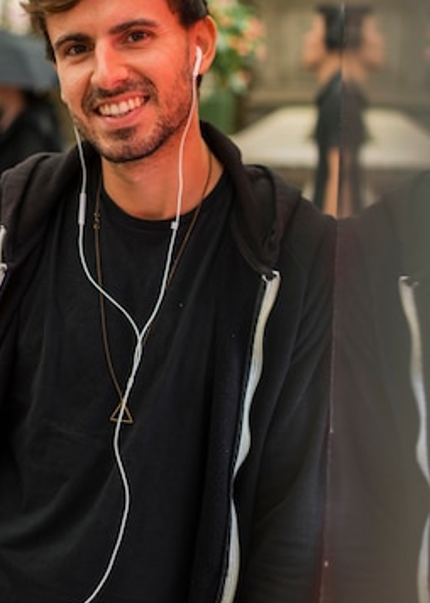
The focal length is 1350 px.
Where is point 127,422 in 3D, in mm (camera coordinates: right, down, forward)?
(-113, 156, 1734)

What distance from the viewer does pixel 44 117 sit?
266 inches

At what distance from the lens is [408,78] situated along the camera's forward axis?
41.3 inches

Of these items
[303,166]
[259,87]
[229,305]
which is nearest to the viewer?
[229,305]

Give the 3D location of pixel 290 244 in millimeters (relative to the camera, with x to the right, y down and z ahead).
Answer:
(96, -72, 1721)

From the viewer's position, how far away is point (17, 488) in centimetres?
185

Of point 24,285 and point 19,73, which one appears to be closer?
point 24,285

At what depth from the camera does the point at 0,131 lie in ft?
22.3

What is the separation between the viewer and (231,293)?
173cm

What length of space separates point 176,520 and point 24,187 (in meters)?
0.50

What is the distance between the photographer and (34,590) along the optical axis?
178 centimetres

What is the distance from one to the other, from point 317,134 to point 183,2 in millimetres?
6630

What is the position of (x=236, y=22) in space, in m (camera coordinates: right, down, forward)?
(0.18, -2.43, 11.93)

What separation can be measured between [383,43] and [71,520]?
0.90m

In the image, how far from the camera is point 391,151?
1088mm

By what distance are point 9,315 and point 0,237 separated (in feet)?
0.34

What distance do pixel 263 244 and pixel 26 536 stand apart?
50 centimetres

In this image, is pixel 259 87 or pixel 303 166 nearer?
pixel 303 166

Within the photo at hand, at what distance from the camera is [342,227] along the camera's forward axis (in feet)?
4.21

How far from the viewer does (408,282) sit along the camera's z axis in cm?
107

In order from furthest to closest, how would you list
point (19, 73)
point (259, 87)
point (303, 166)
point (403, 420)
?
1. point (259, 87)
2. point (303, 166)
3. point (19, 73)
4. point (403, 420)

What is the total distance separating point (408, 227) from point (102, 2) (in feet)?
2.66

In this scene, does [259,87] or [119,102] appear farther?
[259,87]
